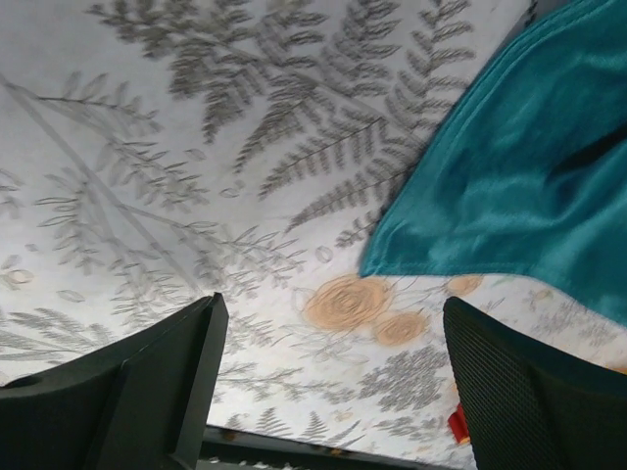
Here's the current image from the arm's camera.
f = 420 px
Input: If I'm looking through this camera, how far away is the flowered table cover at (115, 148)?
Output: 4.6 inches
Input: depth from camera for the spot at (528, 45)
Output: 4.7 inches
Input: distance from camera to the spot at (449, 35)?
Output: 4.5 inches
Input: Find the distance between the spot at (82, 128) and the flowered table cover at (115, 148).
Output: 0.3 inches
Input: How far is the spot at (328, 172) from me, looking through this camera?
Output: 5.4 inches
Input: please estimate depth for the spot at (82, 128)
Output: 4.4 inches
